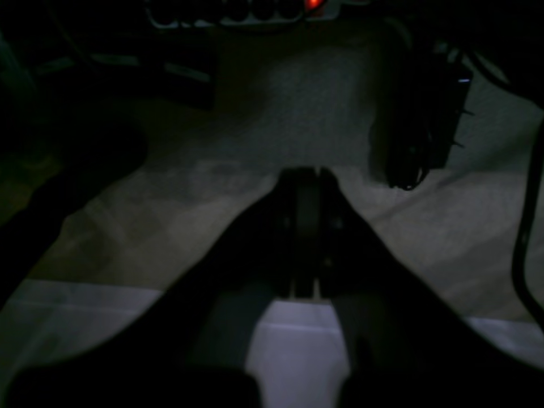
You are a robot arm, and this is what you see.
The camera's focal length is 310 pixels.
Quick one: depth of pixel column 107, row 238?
approx. 112.8 cm
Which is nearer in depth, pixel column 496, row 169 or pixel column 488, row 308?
pixel column 496, row 169
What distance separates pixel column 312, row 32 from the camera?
approx. 59.1 cm
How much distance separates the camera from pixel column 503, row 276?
approx. 95.4 cm
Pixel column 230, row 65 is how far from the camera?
approx. 66.0 cm
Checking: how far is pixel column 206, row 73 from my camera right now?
approx. 64.7 cm
